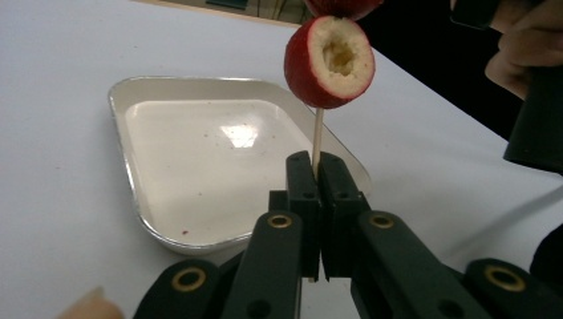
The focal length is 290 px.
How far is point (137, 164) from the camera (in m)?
0.17
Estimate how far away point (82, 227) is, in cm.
13.5
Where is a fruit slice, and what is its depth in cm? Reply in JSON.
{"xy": [329, 63], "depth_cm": 8.3}
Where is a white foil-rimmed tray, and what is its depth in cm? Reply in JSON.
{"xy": [211, 130], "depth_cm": 21.4}
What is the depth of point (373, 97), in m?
0.37
